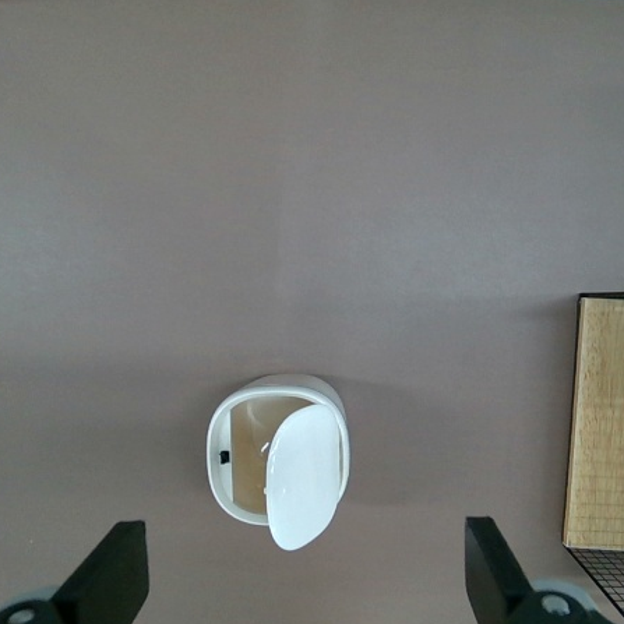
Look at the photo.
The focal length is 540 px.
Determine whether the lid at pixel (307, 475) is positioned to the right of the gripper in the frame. No.
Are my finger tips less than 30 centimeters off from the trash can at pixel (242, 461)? No.
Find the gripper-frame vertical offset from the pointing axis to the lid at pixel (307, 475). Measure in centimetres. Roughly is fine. 12 down
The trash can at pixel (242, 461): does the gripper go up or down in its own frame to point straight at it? down
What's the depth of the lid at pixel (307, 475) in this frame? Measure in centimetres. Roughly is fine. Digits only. 50
